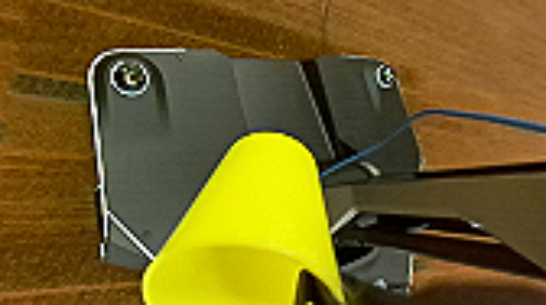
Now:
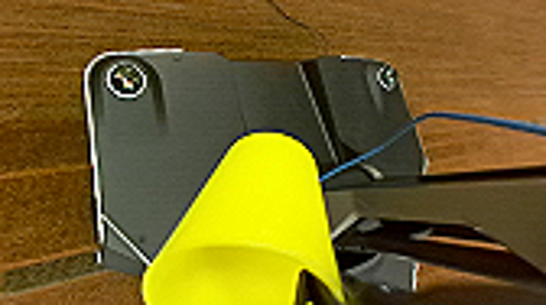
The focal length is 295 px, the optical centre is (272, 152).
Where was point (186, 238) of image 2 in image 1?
on the gripper
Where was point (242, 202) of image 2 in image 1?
on the gripper
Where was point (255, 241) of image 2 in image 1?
on the gripper
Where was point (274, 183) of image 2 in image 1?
on the gripper
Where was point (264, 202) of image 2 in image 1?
on the gripper
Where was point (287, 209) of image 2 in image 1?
on the gripper
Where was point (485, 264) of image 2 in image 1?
on the gripper
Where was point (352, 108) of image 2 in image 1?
on the gripper
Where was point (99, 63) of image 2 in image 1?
on the gripper
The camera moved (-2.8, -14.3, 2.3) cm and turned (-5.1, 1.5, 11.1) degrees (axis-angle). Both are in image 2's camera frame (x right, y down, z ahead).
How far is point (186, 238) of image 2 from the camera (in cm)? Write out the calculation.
In image 1: it moves with the camera, so can't triangulate
Estimated depth ≈ 11.2 cm
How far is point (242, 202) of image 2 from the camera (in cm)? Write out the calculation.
In image 1: it moves with the camera, so can't triangulate
Estimated depth ≈ 12.2 cm
